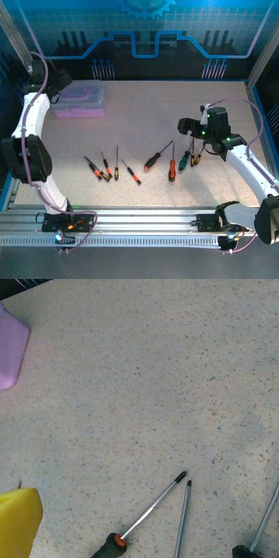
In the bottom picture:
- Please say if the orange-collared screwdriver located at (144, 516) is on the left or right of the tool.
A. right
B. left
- B
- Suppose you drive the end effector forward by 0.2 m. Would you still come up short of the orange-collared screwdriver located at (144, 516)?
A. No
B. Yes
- A
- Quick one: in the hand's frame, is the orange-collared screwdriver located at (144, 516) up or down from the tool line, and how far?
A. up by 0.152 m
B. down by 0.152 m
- B
